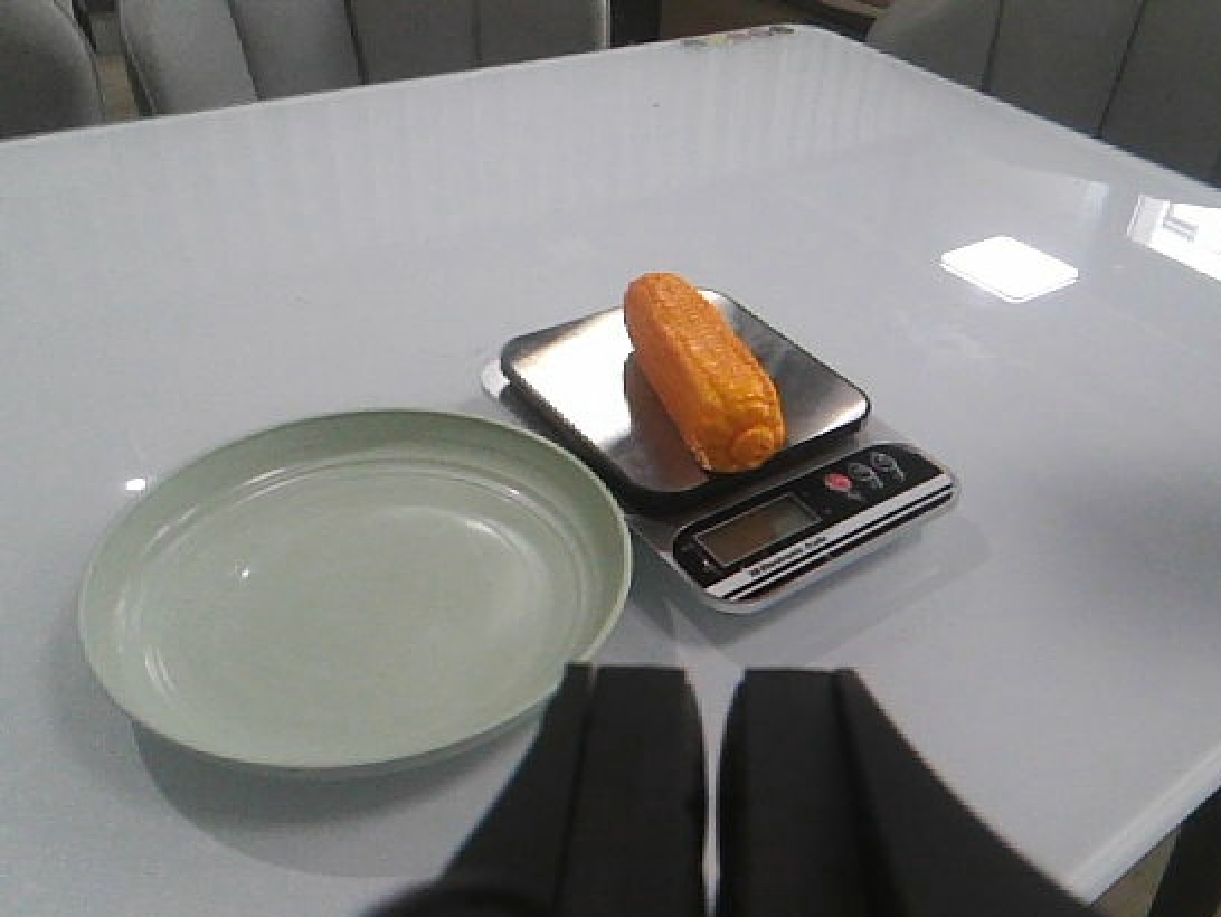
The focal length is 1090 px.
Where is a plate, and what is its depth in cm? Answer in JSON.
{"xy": [349, 591], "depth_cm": 43.4}
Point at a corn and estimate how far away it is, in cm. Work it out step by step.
Location: (718, 392)
Edge pixels: (659, 395), (743, 344)
Size in pixels = sqrt((743 - 659)^2 + (395 - 344)^2) = 98 px
Actual size ≈ 4.3 cm
Distance from the camera = focal length * actual size / size in pixels = 1090 * 4.3 / 98 = 47.8 cm
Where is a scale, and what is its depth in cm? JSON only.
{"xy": [748, 537], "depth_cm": 45.2}
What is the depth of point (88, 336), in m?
0.579
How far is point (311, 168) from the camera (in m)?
0.768
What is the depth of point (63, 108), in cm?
93.7
